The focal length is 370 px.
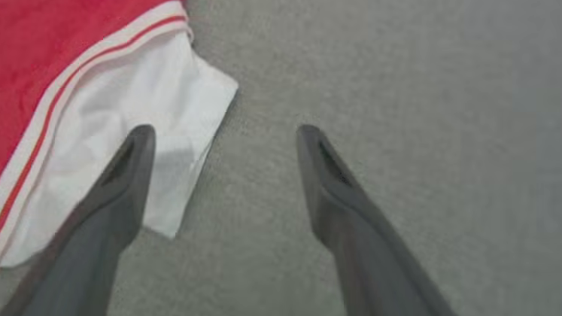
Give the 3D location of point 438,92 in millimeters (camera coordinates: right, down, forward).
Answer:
(82, -35, 205)

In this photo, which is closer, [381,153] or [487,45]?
[381,153]

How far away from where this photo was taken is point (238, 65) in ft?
0.598

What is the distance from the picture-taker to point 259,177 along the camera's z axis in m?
0.173

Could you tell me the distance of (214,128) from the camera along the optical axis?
6.78 inches

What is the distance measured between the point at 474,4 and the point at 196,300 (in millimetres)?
227

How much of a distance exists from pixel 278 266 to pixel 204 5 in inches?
5.32

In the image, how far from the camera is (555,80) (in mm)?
228

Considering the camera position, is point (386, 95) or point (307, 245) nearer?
point (307, 245)

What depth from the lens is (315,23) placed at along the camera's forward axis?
0.653ft

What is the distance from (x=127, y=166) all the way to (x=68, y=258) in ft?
0.095

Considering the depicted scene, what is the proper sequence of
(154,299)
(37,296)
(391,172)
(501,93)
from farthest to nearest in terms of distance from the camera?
(501,93), (391,172), (154,299), (37,296)

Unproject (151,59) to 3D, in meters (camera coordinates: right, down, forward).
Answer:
(-0.064, -0.049, 0.173)

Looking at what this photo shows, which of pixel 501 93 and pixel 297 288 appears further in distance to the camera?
pixel 501 93

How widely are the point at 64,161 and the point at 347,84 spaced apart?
0.143 m

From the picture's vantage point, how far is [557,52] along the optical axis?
0.236m

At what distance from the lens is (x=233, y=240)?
0.165m

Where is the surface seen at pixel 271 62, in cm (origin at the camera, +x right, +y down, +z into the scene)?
(-0.5, -4.9, 18.7)

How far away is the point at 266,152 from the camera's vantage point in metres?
0.176

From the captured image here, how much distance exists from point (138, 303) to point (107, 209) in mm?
88

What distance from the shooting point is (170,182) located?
16.2 cm

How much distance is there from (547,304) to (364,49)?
14.3cm

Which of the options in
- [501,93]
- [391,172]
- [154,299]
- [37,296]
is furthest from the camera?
[501,93]
